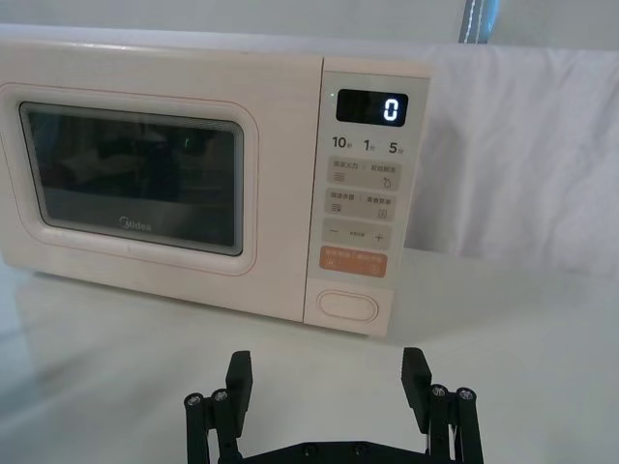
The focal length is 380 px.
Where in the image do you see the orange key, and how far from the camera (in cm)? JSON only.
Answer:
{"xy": [353, 262], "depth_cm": 33.6}

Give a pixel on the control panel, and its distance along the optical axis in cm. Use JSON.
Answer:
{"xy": [363, 193], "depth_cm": 31.2}

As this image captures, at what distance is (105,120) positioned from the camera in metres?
0.338

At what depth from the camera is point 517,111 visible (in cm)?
56.5

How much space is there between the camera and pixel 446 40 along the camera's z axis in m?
0.707

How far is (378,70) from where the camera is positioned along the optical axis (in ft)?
0.910

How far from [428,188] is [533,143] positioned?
0.542 ft

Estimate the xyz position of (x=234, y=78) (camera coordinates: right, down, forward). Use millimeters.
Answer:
(-59, -123, 301)

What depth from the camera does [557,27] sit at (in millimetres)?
649

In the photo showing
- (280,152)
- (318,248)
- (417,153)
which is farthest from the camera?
(318,248)

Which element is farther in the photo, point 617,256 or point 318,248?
point 617,256

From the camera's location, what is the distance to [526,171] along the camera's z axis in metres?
0.589

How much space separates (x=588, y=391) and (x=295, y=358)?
0.263m

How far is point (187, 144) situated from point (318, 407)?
0.246 meters

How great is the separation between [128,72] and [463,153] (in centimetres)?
49.0

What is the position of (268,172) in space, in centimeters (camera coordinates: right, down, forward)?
(-3.4, -5.2, 32.4)

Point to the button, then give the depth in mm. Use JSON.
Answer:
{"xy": [347, 305], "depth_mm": 354}

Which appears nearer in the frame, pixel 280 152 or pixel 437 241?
pixel 280 152

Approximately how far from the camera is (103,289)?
1.378ft

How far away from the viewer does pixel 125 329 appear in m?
0.363
